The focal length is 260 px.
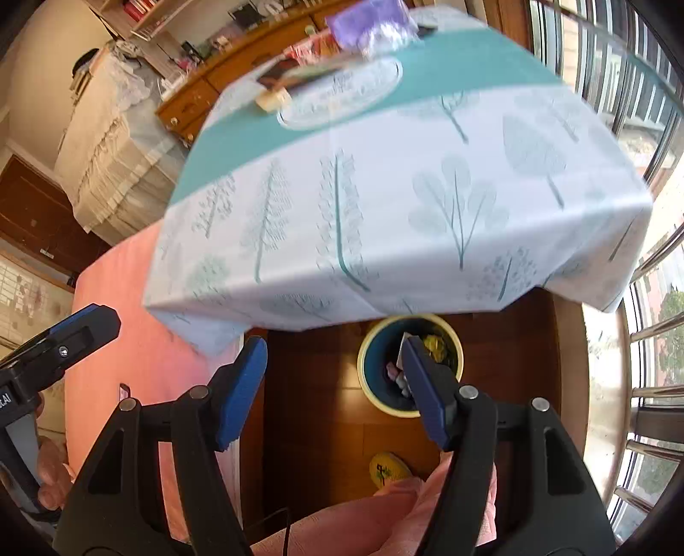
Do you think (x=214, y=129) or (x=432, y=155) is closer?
(x=432, y=155)

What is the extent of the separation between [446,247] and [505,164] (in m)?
0.11

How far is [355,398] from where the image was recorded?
871mm

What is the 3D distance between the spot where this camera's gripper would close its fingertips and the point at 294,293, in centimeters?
12.8

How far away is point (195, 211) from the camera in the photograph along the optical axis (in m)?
0.39

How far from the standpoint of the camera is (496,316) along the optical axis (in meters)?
0.76

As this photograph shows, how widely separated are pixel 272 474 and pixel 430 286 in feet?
3.72

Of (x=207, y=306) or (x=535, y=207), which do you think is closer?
(x=535, y=207)

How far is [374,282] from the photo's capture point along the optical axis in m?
0.22

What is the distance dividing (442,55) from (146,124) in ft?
4.74

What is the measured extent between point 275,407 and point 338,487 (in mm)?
429

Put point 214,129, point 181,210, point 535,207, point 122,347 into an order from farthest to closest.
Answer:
point 122,347
point 214,129
point 181,210
point 535,207

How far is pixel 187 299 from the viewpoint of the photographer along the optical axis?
314 millimetres

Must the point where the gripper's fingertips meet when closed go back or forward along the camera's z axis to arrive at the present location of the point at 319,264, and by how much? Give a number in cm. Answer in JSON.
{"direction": "forward", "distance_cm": 11.2}

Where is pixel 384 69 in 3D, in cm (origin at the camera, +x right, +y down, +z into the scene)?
(7.7, -32.0, 33.0)

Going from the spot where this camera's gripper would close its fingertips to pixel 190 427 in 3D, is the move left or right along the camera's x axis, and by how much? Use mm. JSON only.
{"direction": "left", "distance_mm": 43}

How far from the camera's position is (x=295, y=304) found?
264 mm

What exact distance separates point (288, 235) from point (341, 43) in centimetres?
35.5

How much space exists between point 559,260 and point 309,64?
20.41 inches

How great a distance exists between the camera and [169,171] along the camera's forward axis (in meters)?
1.20

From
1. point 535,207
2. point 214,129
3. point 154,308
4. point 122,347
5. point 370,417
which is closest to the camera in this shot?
point 535,207

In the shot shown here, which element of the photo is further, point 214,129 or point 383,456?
point 383,456

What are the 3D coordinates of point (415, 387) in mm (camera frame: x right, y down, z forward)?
(32, 47, 95)

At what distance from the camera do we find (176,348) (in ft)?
1.71

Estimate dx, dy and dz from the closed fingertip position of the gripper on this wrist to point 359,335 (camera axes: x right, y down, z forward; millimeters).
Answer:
(85, 208, 827)

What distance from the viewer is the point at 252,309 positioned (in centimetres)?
28.5

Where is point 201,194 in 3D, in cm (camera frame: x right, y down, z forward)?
(-23.4, -13.1, 40.4)
